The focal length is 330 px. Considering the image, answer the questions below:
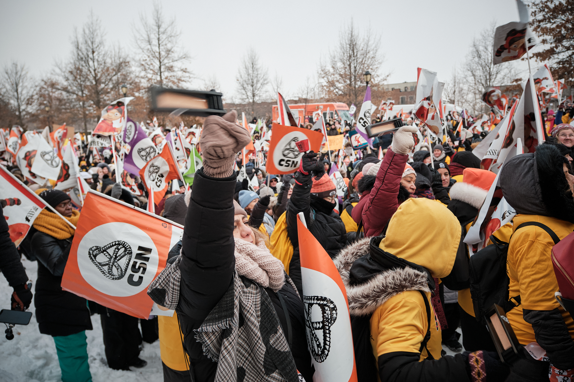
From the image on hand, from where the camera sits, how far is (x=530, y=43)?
339 cm

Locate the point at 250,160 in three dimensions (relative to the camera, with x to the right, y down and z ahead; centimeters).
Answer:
(-150, -125, 1350)

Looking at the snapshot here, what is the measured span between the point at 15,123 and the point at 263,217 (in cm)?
3959

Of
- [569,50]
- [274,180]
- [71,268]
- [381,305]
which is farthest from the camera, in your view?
[569,50]

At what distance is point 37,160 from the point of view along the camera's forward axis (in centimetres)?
656

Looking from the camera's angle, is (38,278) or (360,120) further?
(360,120)

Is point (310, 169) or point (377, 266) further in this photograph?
point (310, 169)

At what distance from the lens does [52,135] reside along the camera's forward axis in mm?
11688

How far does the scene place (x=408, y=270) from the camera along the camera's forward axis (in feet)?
4.99

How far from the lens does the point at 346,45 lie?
30203 millimetres

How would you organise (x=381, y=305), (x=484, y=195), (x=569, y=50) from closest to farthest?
(x=381, y=305) < (x=484, y=195) < (x=569, y=50)

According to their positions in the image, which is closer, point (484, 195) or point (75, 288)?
point (75, 288)

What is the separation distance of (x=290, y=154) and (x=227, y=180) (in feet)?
9.72

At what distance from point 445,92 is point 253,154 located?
3276 centimetres

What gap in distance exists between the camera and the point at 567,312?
1.64m

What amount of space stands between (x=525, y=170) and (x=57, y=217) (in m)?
3.99

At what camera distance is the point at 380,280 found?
60.3 inches

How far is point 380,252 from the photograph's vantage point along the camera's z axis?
5.38 ft

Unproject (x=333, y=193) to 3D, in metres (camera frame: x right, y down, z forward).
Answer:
(0.52, 0.03, 3.70)

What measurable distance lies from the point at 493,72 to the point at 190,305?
110 feet

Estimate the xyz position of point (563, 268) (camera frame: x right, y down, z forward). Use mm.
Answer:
(1168, 327, 1388)

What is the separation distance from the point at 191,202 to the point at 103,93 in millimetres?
33186

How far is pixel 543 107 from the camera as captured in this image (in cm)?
1132
